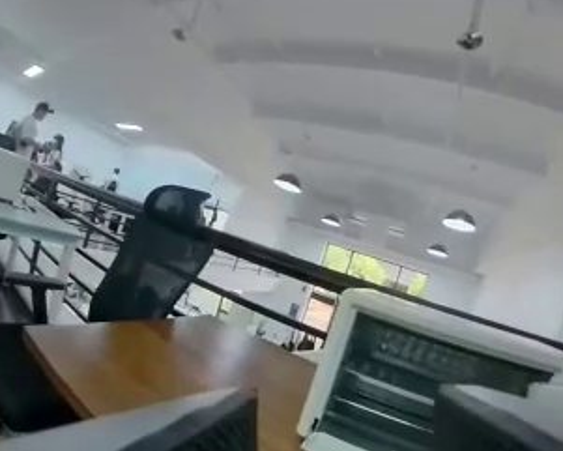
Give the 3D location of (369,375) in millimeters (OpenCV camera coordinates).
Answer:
(135, 244, 404)

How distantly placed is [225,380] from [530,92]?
12.522 ft

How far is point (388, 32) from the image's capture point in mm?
2662

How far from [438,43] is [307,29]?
1.551 meters

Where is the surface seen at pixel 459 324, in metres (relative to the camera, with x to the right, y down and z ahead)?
(0.242, 0.137, 0.325)

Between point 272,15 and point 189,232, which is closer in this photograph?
point 189,232

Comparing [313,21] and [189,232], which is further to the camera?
[313,21]

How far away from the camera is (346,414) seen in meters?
0.393

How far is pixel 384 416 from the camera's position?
37.4 centimetres

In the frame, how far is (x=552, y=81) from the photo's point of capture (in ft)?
6.422

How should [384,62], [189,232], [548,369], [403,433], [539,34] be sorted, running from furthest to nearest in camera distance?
[384,62], [539,34], [189,232], [403,433], [548,369]

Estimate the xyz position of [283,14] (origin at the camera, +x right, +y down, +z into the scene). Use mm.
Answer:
(-77, -2515, 3021)

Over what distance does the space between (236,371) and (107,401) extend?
0.291 m

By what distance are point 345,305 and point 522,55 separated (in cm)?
328.2

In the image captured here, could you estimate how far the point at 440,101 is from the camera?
321.2cm

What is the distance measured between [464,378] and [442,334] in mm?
110

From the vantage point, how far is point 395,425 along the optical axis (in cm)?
36.4

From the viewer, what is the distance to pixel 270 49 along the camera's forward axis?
12.362ft

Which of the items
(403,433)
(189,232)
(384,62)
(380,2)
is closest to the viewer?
(403,433)

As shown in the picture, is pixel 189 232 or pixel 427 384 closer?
pixel 427 384

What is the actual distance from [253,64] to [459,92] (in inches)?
118.17

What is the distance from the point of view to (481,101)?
2.802 metres

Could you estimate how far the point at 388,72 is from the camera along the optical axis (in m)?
3.163
